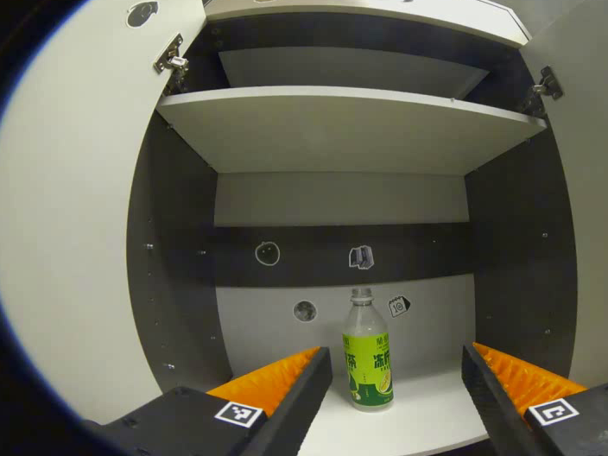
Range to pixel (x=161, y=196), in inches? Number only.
12.5
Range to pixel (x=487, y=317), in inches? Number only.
16.2
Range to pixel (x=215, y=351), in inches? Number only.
16.8
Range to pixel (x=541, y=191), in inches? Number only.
10.5
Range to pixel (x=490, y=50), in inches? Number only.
10.6
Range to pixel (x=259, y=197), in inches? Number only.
20.1
